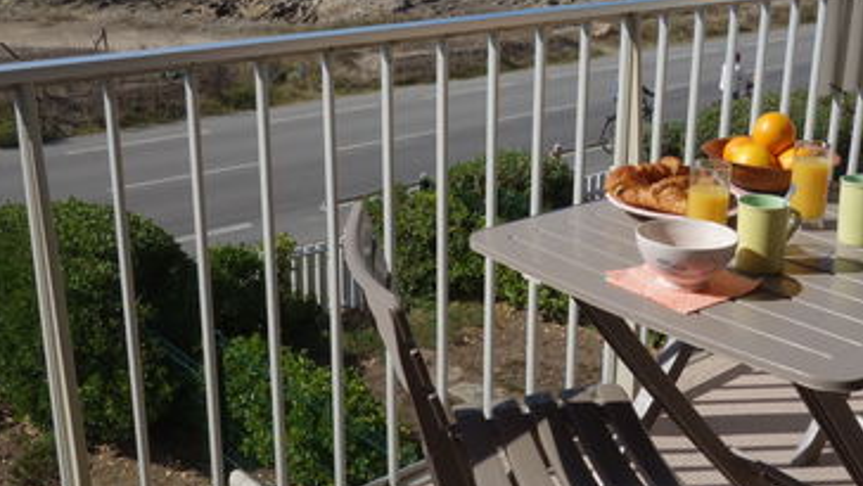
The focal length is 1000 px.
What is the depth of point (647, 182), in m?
2.061
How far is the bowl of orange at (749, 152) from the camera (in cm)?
206.4
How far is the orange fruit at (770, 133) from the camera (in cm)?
210.3
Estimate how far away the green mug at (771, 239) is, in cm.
178.8
